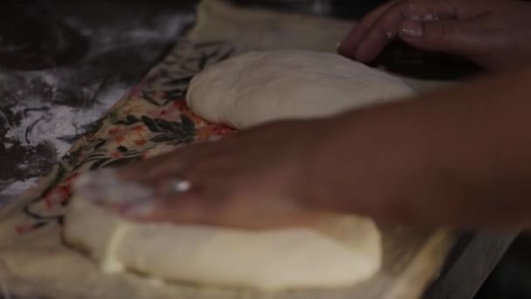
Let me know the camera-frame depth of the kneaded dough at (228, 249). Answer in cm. 75.3 centimeters.
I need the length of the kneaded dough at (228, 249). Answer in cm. 24.0 centimeters.
